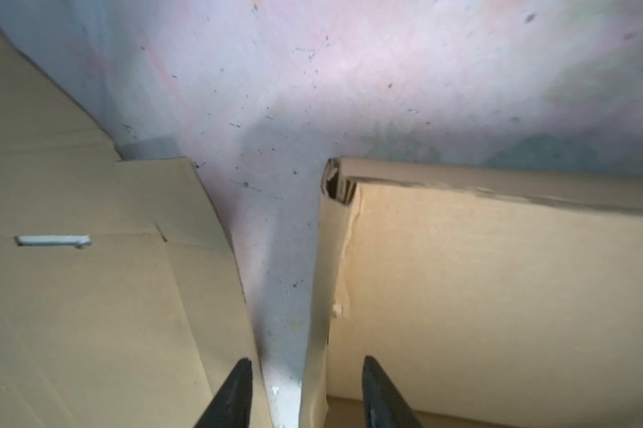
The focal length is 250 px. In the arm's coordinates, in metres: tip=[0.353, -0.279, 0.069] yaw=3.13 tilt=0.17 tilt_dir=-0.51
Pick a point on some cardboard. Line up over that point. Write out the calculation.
Cardboard: at (500, 281)
Spot straight below the gripper: (316, 277)
Gap right in the picture ≈ 0.095 m
Gap up in the picture ≈ 0.007 m
Picture right, in the arm's axes = (cos(yaw), sin(yaw)) = (cos(3.13), sin(3.13)) = (-1.000, 0.012)
Picture up, in the arm's axes = (-sin(yaw), cos(yaw)) = (-0.012, -1.000)
Move = gap right × picture right + gap up × picture up = 0.095 × (-1.000, 0.012) + 0.007 × (-0.012, -1.000) = (-0.095, -0.006) m
Goal = tip + move = (0.353, -0.279) + (-0.095, -0.006) = (0.258, -0.285) m
Length of the move = √((-0.095)² + (-0.006)²) = 0.095 m
Already lined up (within 0.02 m)? 0.095 ≥ 0.02, so no
